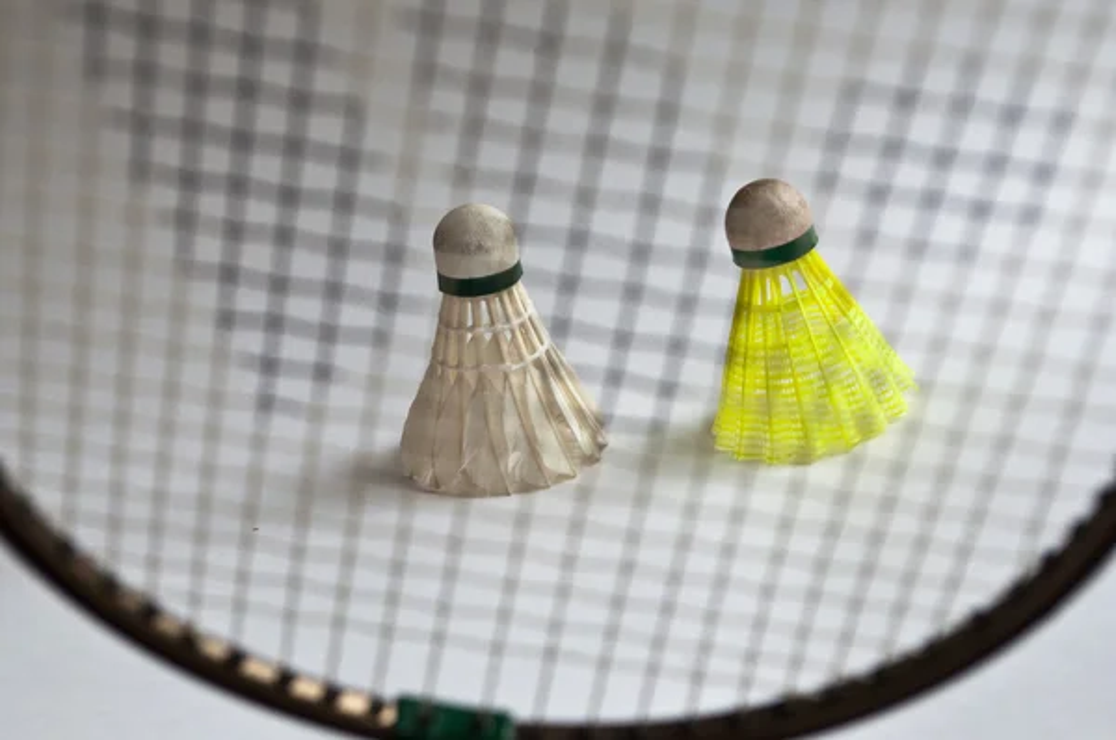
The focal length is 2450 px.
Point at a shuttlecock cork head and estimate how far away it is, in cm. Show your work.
Pixel: (769, 225)
Endpoints: (726, 233), (811, 216)
Size in the image = √((811 - 726)² + (233 - 216)²) = 87 px
Real size ≈ 2.6 cm
Distance from the camera = focal length · real size / size in the image = 2450 · 2.6 / 87 = 73.2 cm
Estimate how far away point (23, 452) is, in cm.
78.6
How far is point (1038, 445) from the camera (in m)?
0.788
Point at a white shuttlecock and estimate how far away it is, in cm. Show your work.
Pixel: (495, 378)
Endpoints: (469, 207), (510, 493)
Size in the image = √((510 - 469)² + (493 - 207)²) = 289 px
Real size ≈ 8.7 cm
Distance from the camera = focal length · real size / size in the image = 2450 · 8.7 / 289 = 73.8 cm
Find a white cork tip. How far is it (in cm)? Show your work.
Pixel: (475, 242)
Endpoints: (434, 248), (514, 237)
Size in the image = √((514 - 434)² + (248 - 237)²) = 81 px
Real size ≈ 2.4 cm
Distance from the camera = focal length · real size / size in the image = 2450 · 2.4 / 81 = 72.6 cm
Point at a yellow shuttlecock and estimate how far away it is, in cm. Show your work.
Pixel: (798, 343)
Endpoints: (761, 183), (824, 454)
Size in the image = √((824 - 761)² + (454 - 183)²) = 278 px
Real size ≈ 8.5 cm
Distance from the camera = focal length · real size / size in the image = 2450 · 8.5 / 278 = 74.9 cm
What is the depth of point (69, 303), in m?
0.941
